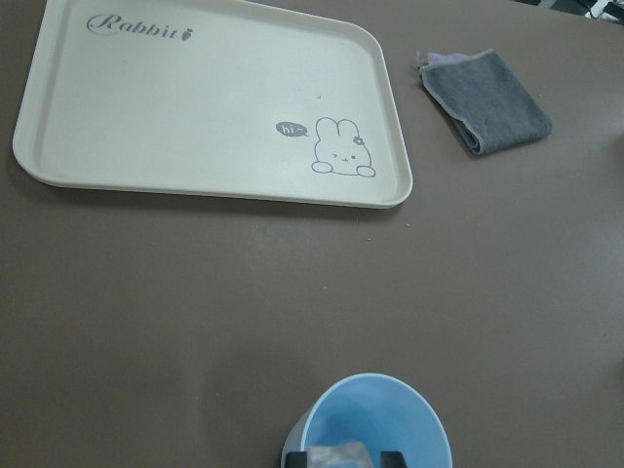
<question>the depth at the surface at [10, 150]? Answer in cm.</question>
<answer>31.4 cm</answer>
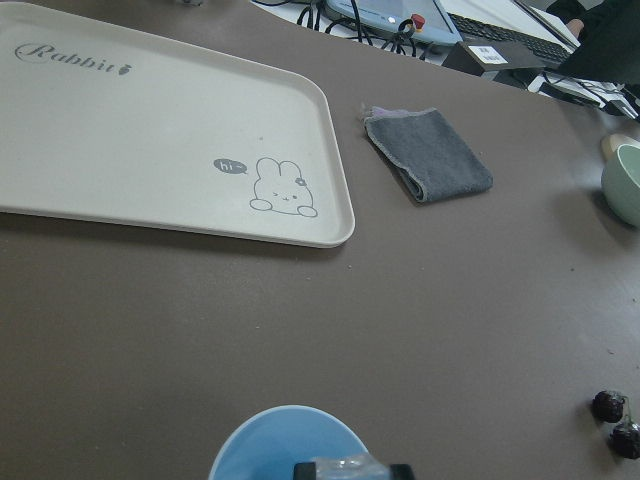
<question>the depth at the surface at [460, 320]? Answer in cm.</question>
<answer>39.6 cm</answer>
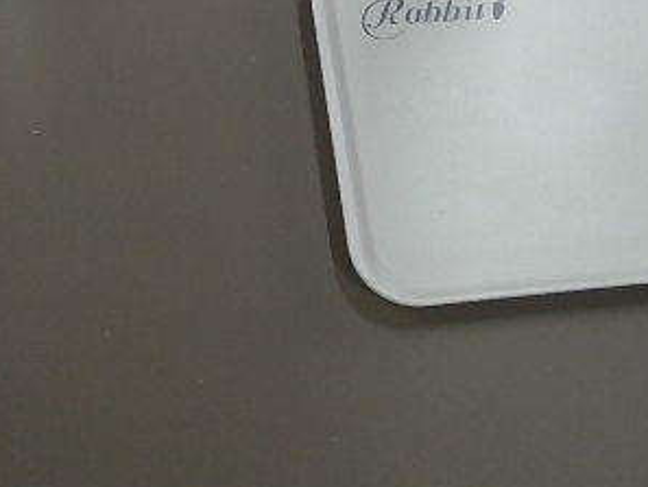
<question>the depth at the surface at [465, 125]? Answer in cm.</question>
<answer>55.3 cm</answer>
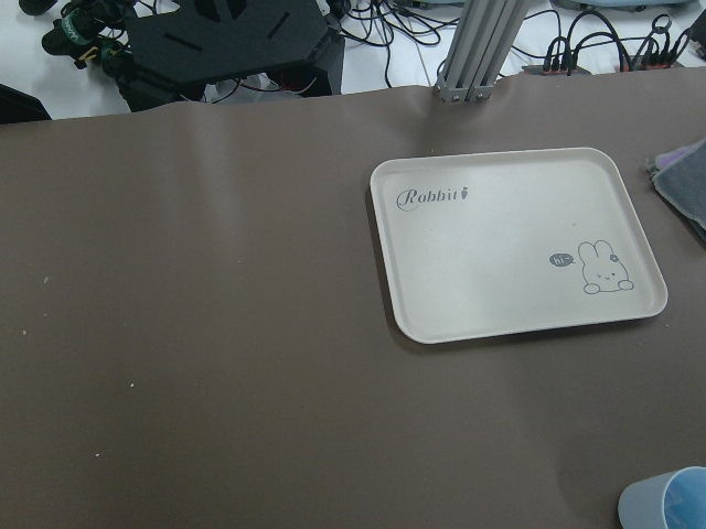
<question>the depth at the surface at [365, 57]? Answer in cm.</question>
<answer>81.8 cm</answer>
